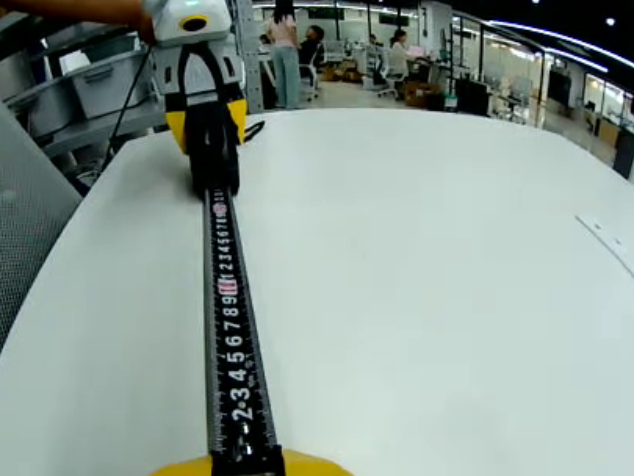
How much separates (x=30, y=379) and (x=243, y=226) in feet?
0.63

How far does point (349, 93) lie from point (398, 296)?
17.371ft

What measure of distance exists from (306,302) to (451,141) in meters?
0.42

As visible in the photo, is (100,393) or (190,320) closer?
(100,393)

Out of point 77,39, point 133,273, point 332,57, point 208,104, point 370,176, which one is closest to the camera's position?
point 133,273

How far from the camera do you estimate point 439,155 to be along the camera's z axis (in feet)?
1.38

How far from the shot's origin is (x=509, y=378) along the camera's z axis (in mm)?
146

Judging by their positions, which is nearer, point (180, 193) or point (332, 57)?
point (180, 193)

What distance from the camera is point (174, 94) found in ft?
1.01

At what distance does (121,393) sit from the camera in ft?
0.42

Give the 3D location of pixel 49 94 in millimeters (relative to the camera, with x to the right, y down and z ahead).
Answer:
(-1016, -661, 931)

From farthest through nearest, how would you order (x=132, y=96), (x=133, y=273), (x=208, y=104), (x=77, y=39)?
1. (x=77, y=39)
2. (x=132, y=96)
3. (x=208, y=104)
4. (x=133, y=273)

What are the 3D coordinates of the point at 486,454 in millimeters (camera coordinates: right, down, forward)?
(83, 90, 112)

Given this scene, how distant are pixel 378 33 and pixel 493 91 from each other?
2.35 metres

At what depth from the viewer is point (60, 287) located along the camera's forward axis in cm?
19.4

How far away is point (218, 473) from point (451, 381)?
120 millimetres

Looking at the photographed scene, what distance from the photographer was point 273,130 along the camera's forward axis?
49.2cm

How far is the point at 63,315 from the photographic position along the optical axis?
0.559ft

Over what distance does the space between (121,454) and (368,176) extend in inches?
12.57

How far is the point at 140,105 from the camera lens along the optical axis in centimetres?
109.2

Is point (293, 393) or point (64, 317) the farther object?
point (64, 317)

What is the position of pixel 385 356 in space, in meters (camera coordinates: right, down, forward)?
(0.037, 0.058, 0.158)

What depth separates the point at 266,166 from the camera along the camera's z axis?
0.36 metres
